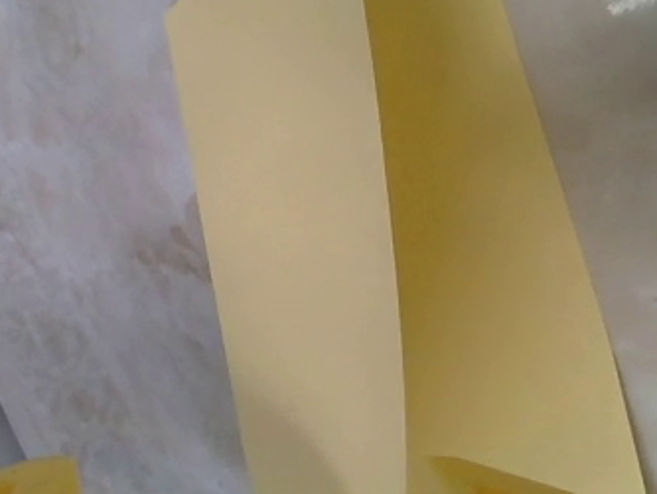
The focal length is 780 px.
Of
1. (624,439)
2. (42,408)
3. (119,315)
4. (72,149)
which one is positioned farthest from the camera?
(42,408)

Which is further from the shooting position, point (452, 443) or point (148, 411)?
point (148, 411)

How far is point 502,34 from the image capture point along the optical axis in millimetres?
124

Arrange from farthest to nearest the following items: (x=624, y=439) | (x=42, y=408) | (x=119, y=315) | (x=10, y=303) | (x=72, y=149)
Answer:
1. (x=42, y=408)
2. (x=10, y=303)
3. (x=119, y=315)
4. (x=72, y=149)
5. (x=624, y=439)

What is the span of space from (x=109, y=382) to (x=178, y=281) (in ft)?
0.439

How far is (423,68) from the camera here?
13.7 centimetres

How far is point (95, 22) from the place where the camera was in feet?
0.731

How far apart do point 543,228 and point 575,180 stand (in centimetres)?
1.1

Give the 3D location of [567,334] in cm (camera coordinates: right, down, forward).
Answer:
(4.1, 1.5, 14.0)

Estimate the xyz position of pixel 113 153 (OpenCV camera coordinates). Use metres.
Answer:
(-0.072, -0.032, 0.254)

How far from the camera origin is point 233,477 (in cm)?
29.6

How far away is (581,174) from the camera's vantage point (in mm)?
126

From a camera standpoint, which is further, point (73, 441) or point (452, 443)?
point (73, 441)

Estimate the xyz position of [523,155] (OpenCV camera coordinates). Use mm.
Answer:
(32, -15, 131)

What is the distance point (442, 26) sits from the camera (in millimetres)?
130

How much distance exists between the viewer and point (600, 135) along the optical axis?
4.73 inches

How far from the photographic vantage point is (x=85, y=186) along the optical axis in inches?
11.28

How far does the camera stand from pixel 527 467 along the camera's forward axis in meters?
0.151

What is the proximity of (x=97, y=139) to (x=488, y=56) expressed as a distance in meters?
0.169

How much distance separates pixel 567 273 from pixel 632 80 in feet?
0.118

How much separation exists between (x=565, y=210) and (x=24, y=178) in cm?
27.4

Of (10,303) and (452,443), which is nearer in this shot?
(452,443)

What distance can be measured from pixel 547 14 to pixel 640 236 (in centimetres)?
3.6
